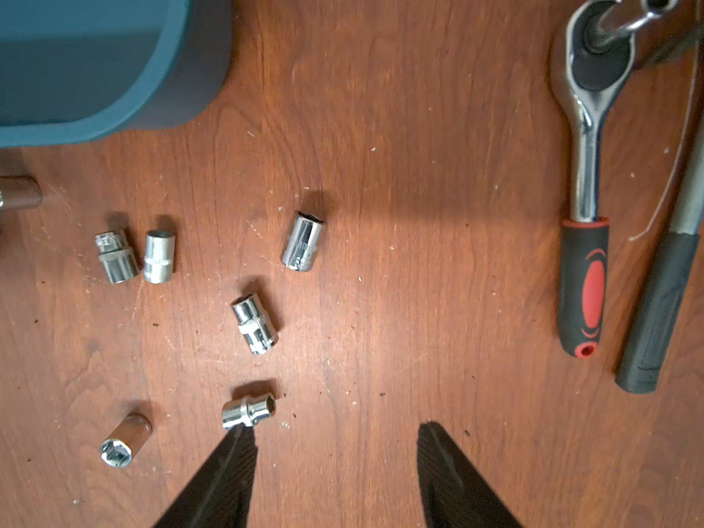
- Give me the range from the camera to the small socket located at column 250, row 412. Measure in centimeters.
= 18.5
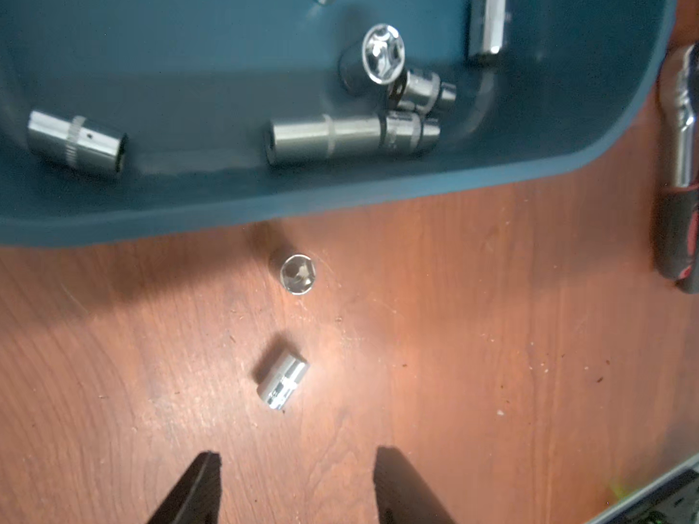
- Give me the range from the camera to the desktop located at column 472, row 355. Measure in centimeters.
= 22.6
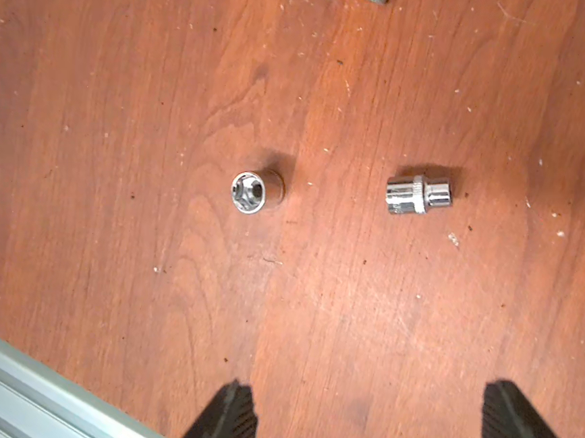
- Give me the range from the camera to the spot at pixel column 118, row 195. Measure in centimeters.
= 29.1
